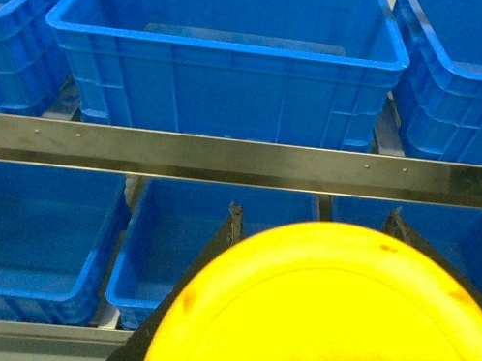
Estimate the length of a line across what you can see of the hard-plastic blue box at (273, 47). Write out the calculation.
Physical size ≈ 41.1 cm
Edges: (49, 22), (406, 62)
Size in the image = √((406 − 49)² + (62 − 22)²) = 359 px
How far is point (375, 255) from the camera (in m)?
0.089
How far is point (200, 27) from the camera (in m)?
0.746
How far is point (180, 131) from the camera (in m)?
0.531
